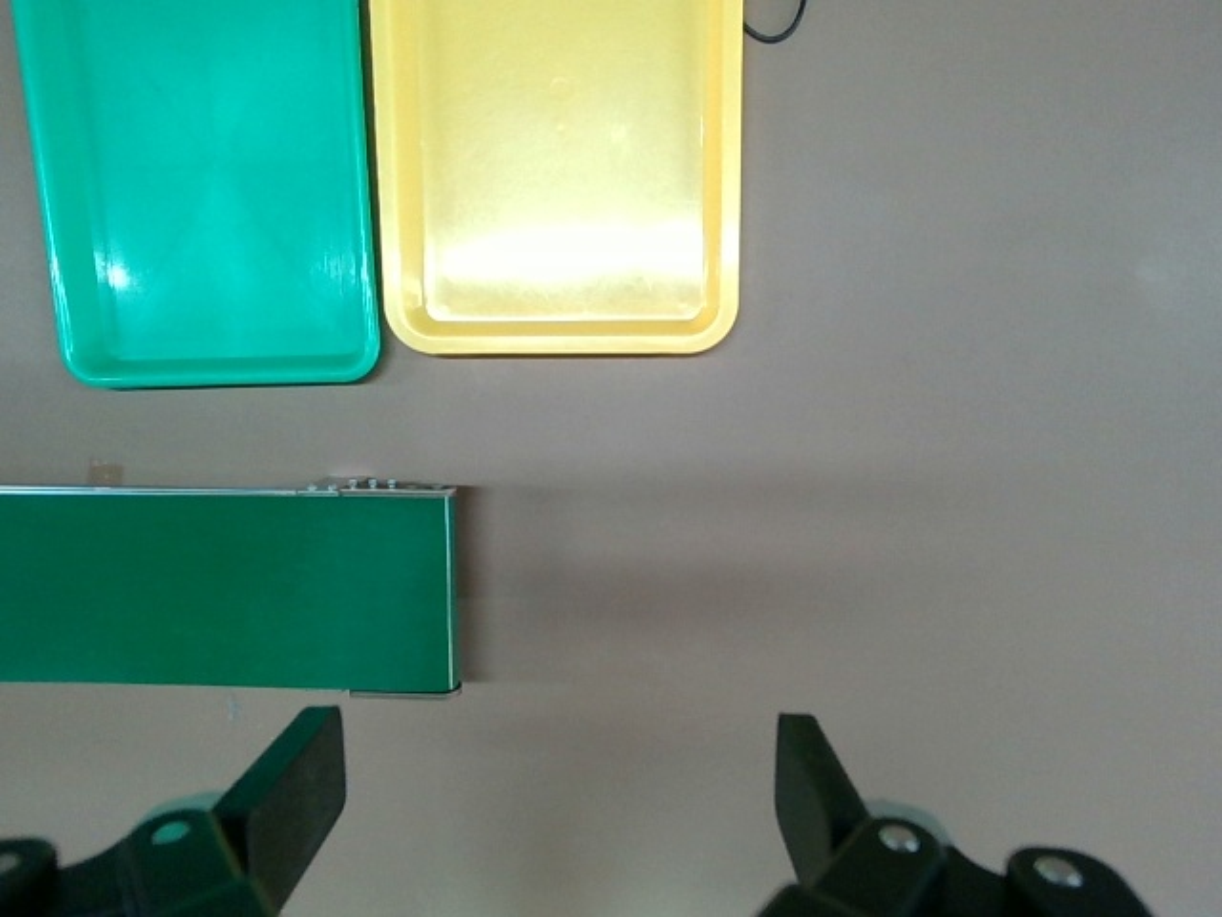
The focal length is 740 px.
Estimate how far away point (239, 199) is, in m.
0.57
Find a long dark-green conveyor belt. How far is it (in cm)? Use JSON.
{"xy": [230, 585], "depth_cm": 54.4}
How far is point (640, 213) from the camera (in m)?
0.56
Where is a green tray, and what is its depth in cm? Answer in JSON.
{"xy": [210, 180], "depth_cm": 57.1}
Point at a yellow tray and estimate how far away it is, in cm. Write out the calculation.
Pixel: (552, 172)
Opposite edges: (379, 177), (739, 177)
Apparent size = 739 - 379 = 360 px
Real size ~ 26.4 cm
Distance from the camera = focal length * real size / apparent size = 740 * 26.4 / 360 = 54.3 cm
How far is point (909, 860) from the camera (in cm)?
9.9
